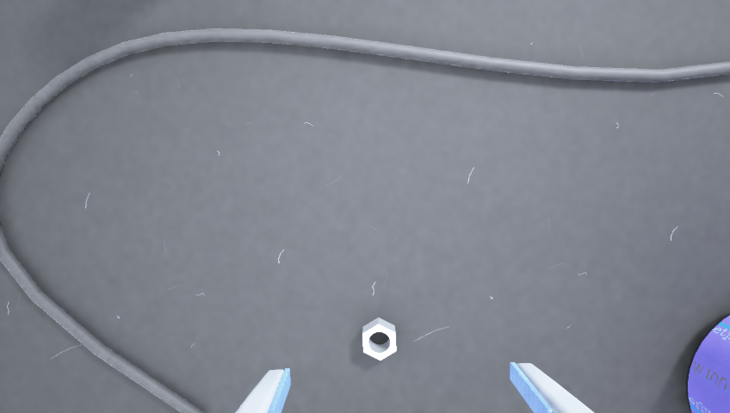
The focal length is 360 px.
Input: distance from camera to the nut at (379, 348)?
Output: Its depth is about 5.7 inches.
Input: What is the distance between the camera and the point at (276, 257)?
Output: The point at (276, 257) sits about 5.7 inches away.
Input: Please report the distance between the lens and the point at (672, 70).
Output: Its depth is about 5.1 inches.
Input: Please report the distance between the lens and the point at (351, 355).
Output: The camera is 5.8 inches from the point at (351, 355).
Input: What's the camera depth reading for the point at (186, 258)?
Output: Its depth is about 5.8 inches.
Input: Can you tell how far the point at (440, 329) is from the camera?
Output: About 5.8 inches from the camera.
